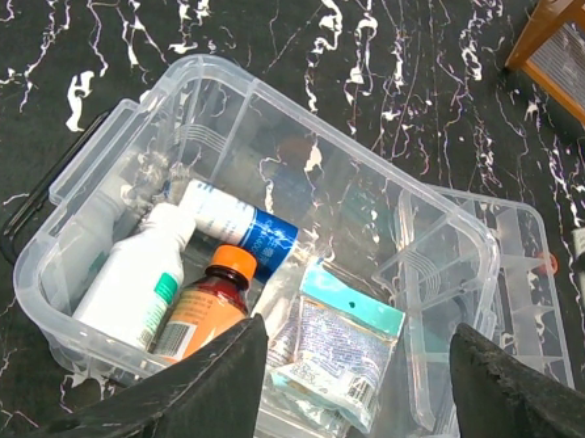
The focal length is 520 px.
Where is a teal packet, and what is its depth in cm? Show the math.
Location: (349, 331)
Opposite edges: (298, 332), (387, 364)
Span in pixels = √((387 - 298)² + (364 - 332)²) = 95 px
Actual span ≈ 6.2 cm
Depth = focal length · actual span / span in pixels = 520 · 6.2 / 95 = 33.9 cm
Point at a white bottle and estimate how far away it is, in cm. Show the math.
Location: (127, 300)
Opposite edges: (111, 254), (177, 290)
Span in pixels = √((177 - 111)² + (290 - 254)²) = 75 px
Actual span ≈ 4.2 cm
Depth = focal length · actual span / span in pixels = 520 · 4.2 / 75 = 29.1 cm
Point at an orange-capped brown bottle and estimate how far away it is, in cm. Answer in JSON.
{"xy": [211, 302], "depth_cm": 30.7}
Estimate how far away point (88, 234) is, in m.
0.266
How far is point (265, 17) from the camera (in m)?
0.458
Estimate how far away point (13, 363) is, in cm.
29.0
